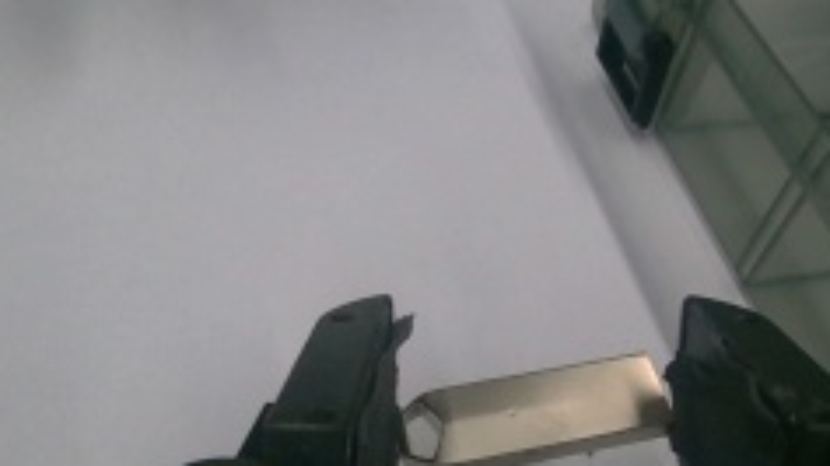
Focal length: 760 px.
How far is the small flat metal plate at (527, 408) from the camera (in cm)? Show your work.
Real span ≈ 1.1 cm
Opposite edges: (526, 372), (543, 461)
Span in the image = sqrt((543 - 526)^2 + (461 - 372)^2) = 91 px
Distance from the camera = focal length * real span / span in the image = 760 * 1.1 / 91 = 9.2 cm
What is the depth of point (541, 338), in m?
0.148
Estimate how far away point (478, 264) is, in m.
0.157
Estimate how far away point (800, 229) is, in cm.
13.6
